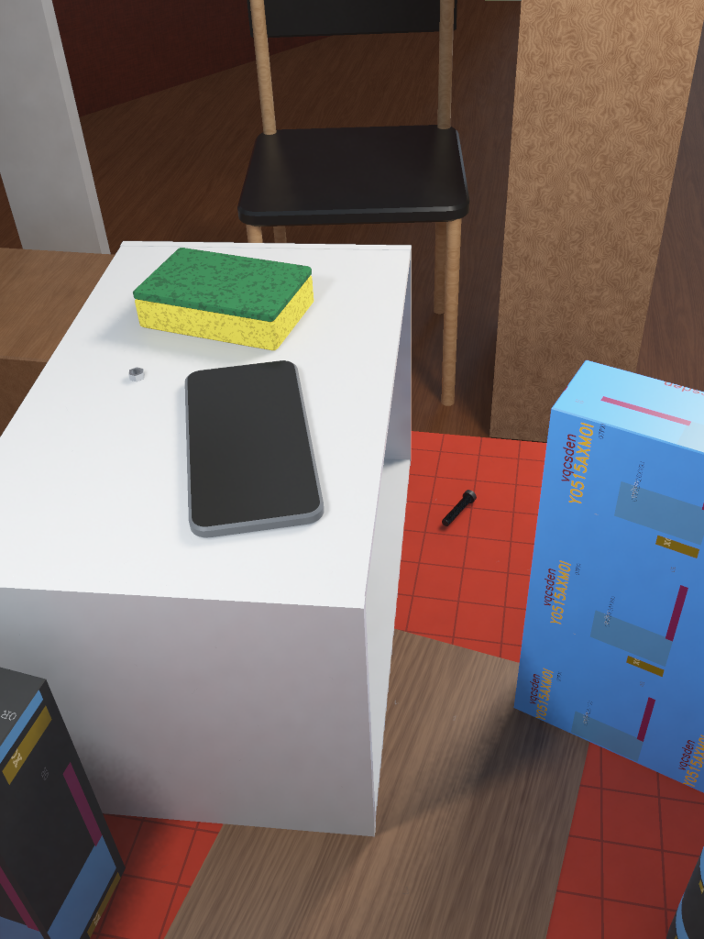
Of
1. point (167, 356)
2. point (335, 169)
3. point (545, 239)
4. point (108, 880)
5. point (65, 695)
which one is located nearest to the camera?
point (65, 695)

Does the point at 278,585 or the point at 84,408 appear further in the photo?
the point at 84,408

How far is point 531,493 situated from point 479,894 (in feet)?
1.272

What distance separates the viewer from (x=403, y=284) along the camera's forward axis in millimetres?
718

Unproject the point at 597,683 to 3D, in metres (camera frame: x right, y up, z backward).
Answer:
(0.167, -0.145, -0.628)

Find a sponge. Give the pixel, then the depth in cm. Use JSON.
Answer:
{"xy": [225, 298], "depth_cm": 65.3}

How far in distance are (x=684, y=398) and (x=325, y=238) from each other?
221.7 cm

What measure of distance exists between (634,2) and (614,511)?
43.67 inches

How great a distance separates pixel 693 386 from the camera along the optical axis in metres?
2.027

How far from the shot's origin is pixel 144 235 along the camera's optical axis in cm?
269.0

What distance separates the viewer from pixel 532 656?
0.647m

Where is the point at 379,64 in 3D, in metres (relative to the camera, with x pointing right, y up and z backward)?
(0.110, 1.650, -3.769)

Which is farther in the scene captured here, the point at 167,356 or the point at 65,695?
the point at 167,356

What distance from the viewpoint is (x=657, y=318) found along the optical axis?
2240 millimetres

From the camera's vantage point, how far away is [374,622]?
75.3 cm

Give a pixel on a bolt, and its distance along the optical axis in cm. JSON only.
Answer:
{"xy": [459, 507], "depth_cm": 85.1}

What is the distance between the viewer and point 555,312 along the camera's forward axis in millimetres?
1700

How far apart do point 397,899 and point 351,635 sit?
216 mm

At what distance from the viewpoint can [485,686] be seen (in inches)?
28.00
